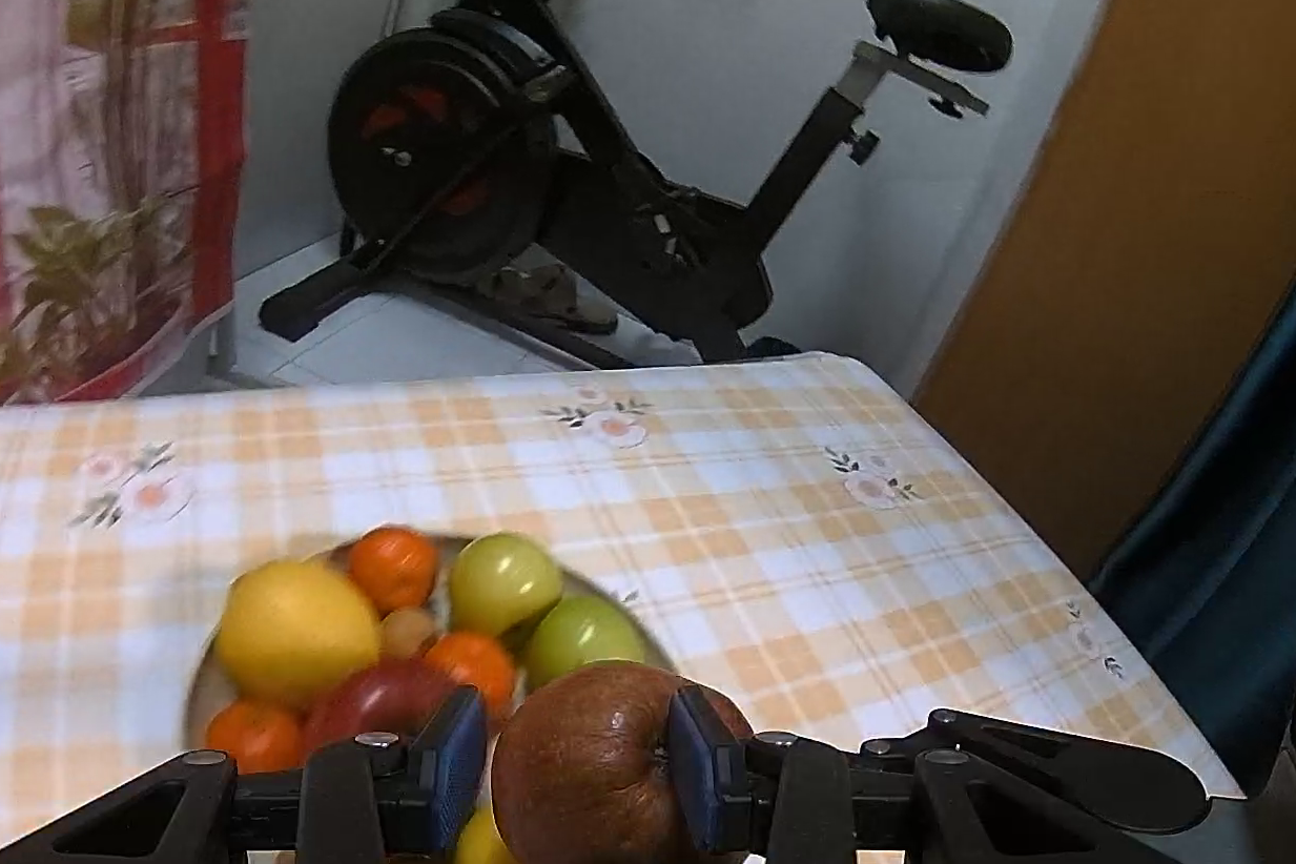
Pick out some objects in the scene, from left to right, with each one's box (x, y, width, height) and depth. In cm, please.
1. orange fruit: [205, 699, 98, 76]; 24.4 cm
2. yellow fruit: [214, 560, 166, 149]; 25.8 cm
3. red apple: [304, 659, 152, 96]; 23.5 cm
4. orange fruit: [348, 527, 90, 89]; 31.1 cm
5. orange fruit: [424, 633, 93, 90]; 28.8 cm
6. green apple: [448, 534, 115, 104]; 30.8 cm
7. green apple: [524, 596, 123, 97]; 29.9 cm

